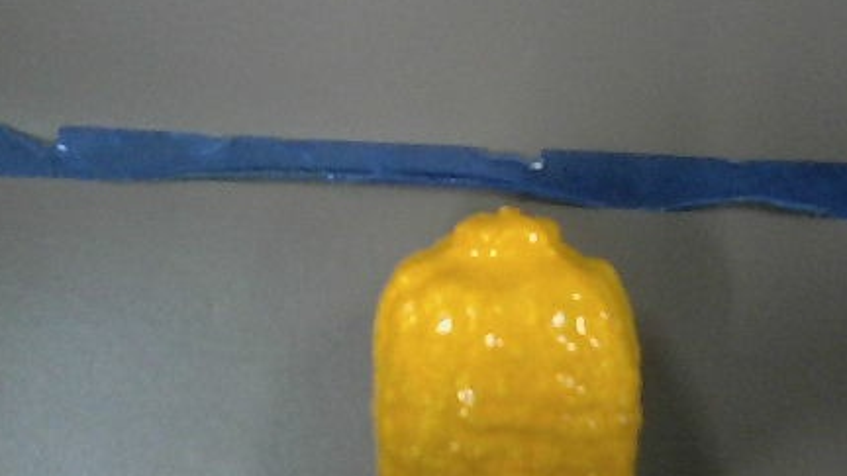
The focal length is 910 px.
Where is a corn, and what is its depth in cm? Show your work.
Position in the image: (506, 347)
Endpoints: (377, 443), (634, 443)
Apparent span = 634 − 377 = 257 px
Physical span ≈ 3.8 cm
Depth = focal length × physical span ÷ apparent span = 910 × 3.8 ÷ 257 = 13.5 cm
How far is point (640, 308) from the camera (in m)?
0.160
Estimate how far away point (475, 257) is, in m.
0.138
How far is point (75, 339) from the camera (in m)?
0.169
